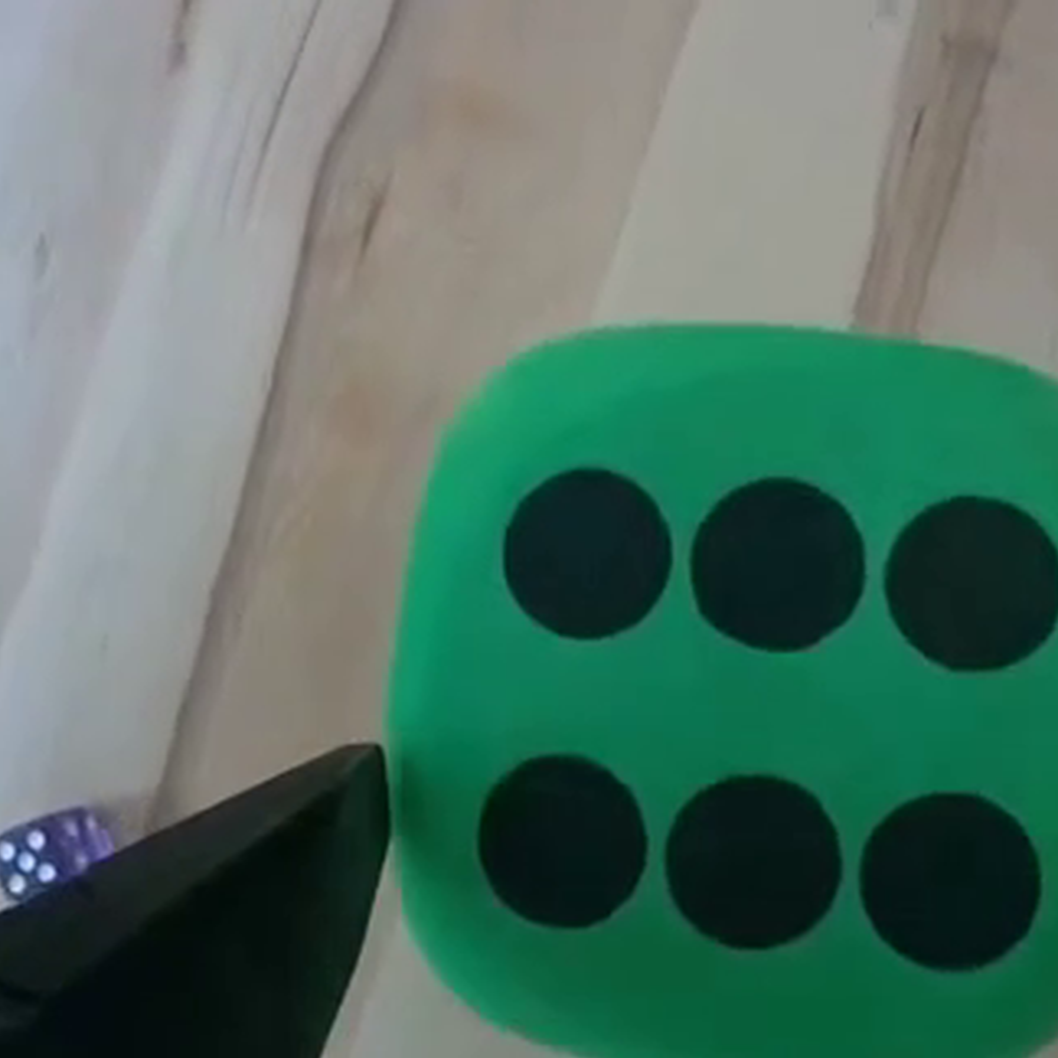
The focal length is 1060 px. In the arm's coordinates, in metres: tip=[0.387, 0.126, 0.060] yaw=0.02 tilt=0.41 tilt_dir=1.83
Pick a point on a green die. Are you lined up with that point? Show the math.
Green die: at (775, 697)
Where the gripper would land: (769, 781)
Offset right in the image ≈ 0.000 m
Offset up in the image ≈ 0.009 m
Image right, in the arm's axes = (cos(yaw), sin(yaw)) = (cos(0.02), sin(0.02)) = (1.000, 0.020)
Image up, in the arm's axes = (-sin(yaw), cos(yaw)) = (-0.020, 1.000)
Move = offset right × image right + offset up × image up = 0.000 × (1.000, 0.020) + 0.009 × (-0.020, 1.000) = (0.000, 0.009) m
Goal = tip + move = (0.387, 0.126) + (0.000, 0.009) = (0.387, 0.135) m
Distance to move = √(0.000² + 0.009²) = 0.009 m
Lined up (within 0.02 m)? 0.009 < 0.02, so yes
